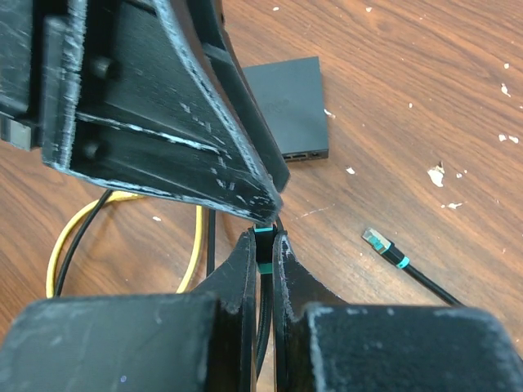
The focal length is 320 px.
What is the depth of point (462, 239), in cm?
28.5
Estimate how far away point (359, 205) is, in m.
0.306
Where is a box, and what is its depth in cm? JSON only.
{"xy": [286, 98], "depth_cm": 31.4}
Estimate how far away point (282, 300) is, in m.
0.079
